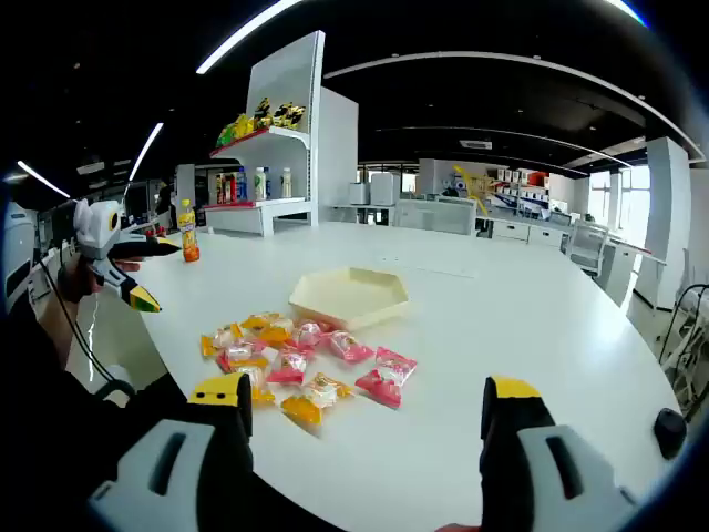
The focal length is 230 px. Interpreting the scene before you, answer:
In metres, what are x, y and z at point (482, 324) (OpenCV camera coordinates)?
(0.199, 0.097, 0.350)

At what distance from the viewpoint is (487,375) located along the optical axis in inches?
9.36

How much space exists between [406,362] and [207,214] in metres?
1.538

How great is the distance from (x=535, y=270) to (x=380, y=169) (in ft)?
19.279

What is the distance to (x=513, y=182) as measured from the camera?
203.80 inches

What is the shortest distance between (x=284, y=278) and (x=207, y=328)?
24.3 centimetres

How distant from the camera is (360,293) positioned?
1.491 feet

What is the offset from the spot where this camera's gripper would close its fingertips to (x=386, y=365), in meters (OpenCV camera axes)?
(0.013, 0.055, 0.117)

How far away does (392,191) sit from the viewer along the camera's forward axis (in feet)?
8.612

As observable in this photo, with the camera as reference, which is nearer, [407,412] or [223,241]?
[407,412]

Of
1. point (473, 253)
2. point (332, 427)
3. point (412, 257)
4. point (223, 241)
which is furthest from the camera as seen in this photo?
point (223, 241)

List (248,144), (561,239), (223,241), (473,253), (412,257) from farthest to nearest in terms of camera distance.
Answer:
(561,239)
(248,144)
(223,241)
(473,253)
(412,257)

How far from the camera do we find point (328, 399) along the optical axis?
20.4cm

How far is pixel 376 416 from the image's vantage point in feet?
0.643

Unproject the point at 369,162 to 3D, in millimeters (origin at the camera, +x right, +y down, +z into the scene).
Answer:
(125, -2764, 5726)

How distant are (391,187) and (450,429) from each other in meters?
2.671

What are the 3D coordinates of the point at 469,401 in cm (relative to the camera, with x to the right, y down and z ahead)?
(11.3, 14.6, 20.3)

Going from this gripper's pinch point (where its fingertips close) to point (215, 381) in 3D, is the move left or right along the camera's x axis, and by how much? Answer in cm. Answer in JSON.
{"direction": "left", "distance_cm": 7.6}

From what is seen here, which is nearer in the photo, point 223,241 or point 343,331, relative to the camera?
point 343,331

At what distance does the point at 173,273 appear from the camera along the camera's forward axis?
21.86 inches

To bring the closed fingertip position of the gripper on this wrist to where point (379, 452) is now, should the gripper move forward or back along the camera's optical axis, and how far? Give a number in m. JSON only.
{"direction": "forward", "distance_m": 0.027}

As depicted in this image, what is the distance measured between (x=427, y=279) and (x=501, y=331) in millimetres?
242

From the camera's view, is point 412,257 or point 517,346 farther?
point 412,257

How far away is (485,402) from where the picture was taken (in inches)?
3.30

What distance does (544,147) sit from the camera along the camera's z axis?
12.854ft

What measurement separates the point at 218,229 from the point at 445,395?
4.945 feet

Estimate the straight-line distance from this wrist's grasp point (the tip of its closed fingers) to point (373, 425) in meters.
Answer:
0.111
